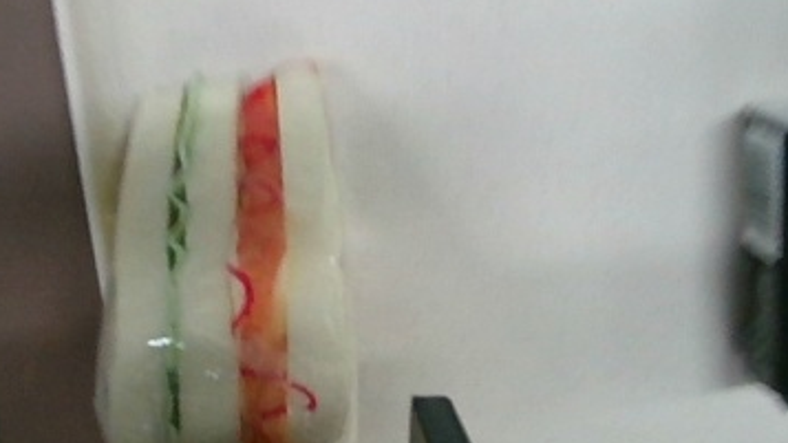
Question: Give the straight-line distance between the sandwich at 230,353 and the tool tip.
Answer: roughly 1.4cm

